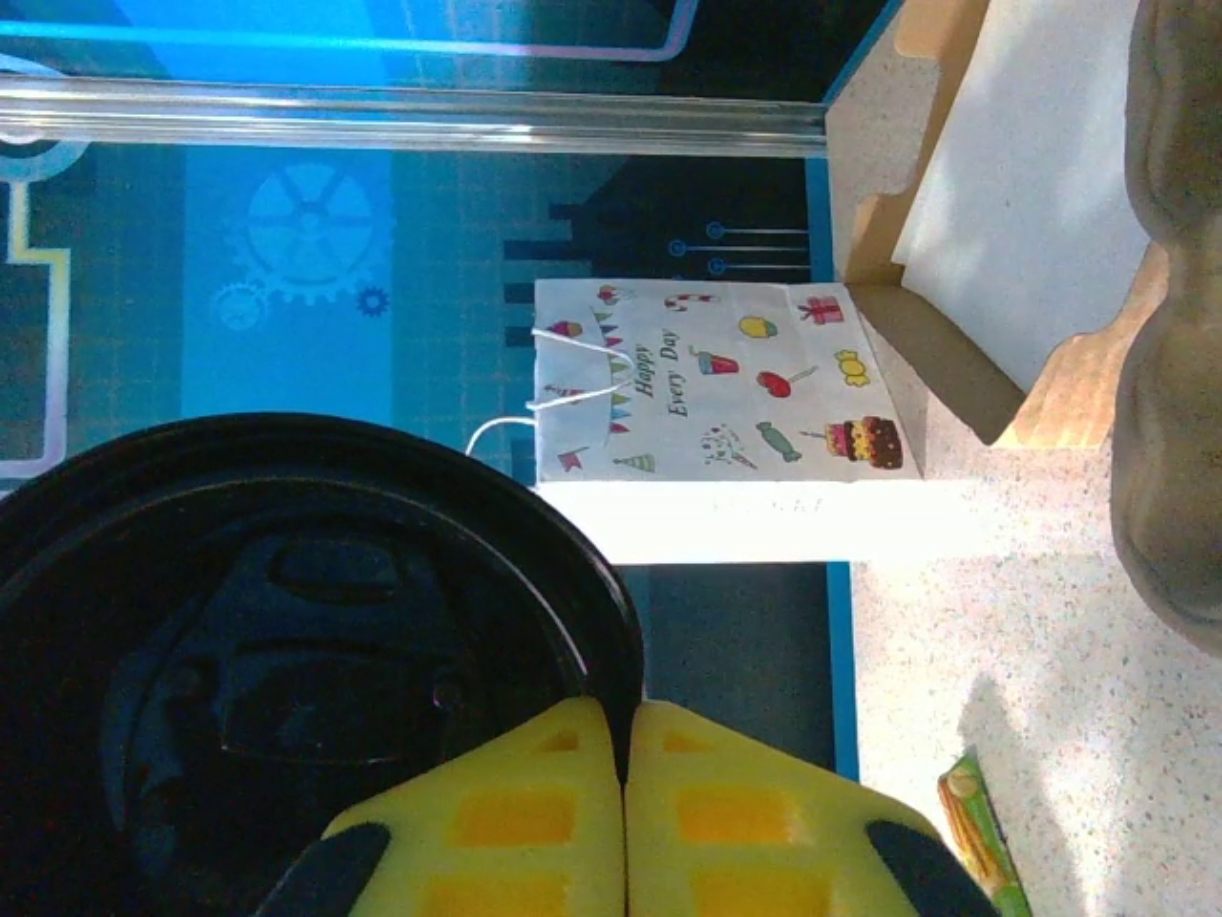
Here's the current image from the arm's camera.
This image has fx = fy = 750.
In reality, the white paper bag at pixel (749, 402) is 267 millimeters wide.
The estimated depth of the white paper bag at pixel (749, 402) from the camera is 557 millimeters.
